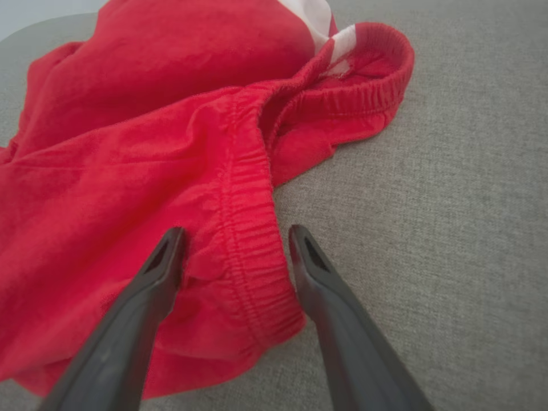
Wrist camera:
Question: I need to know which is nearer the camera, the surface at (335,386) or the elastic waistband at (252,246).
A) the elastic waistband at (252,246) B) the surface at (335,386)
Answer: B

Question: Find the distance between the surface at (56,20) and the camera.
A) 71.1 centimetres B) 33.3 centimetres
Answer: B

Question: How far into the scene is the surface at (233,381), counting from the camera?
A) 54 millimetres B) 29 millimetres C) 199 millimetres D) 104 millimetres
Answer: D

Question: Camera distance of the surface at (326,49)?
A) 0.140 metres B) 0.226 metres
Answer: A

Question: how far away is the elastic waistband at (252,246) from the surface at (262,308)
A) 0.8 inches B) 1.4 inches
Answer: A

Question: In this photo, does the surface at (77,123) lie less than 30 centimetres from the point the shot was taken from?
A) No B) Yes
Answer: B

